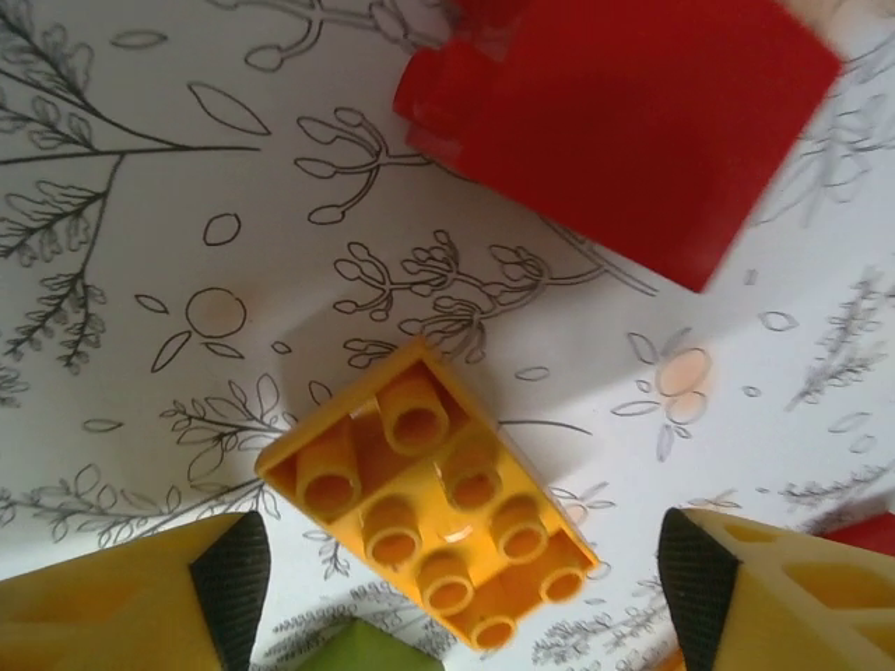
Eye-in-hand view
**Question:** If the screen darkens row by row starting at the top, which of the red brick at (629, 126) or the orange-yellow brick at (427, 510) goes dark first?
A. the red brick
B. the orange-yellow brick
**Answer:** A. the red brick

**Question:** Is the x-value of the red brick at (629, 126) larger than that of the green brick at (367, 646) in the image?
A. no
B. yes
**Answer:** B. yes

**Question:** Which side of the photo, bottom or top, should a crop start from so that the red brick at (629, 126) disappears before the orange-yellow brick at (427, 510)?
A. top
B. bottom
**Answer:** A. top

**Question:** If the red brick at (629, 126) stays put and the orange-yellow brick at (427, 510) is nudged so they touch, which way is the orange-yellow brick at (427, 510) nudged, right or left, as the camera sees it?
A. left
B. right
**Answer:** B. right

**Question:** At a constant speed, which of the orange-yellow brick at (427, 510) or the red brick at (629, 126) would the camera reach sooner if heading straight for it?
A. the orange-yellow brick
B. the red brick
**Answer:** B. the red brick

